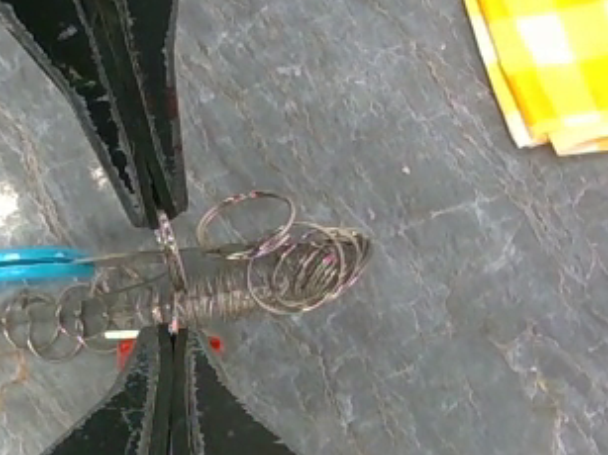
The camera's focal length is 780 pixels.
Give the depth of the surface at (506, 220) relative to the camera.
355 mm.

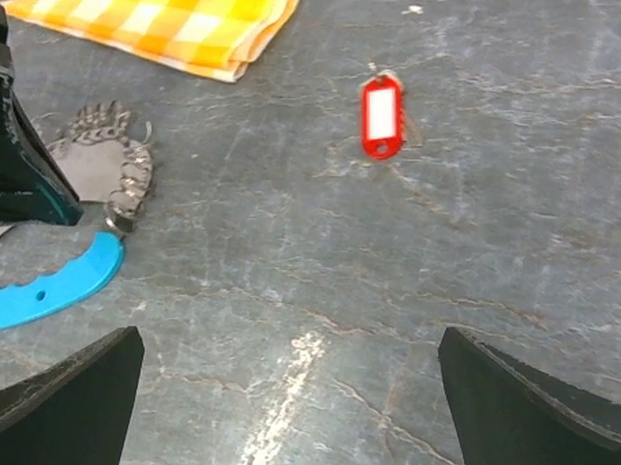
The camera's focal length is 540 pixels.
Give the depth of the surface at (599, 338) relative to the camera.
228 mm.

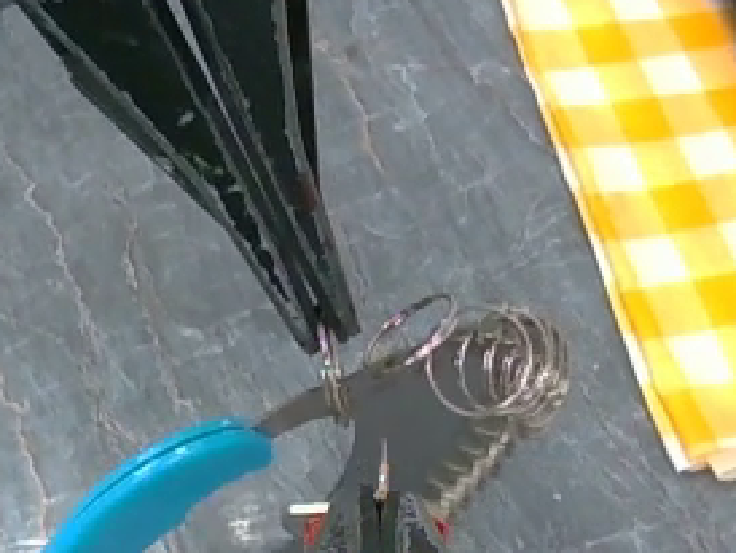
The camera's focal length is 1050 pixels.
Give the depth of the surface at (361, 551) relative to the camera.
118 mm.

